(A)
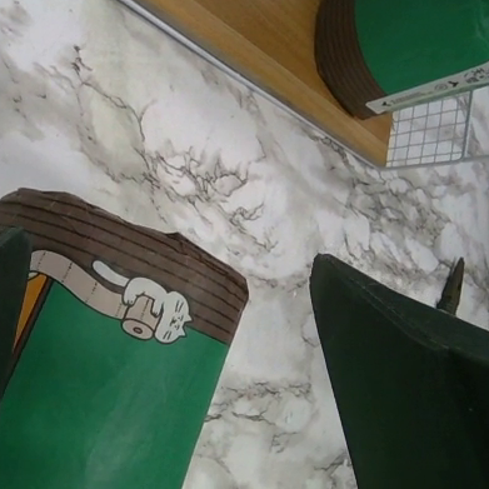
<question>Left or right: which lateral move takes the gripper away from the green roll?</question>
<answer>left</answer>
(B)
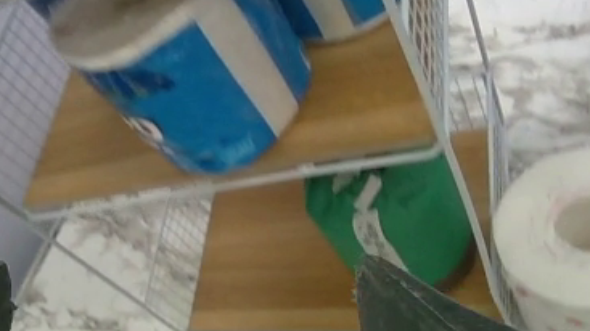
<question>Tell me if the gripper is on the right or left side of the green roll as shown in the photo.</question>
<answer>left</answer>
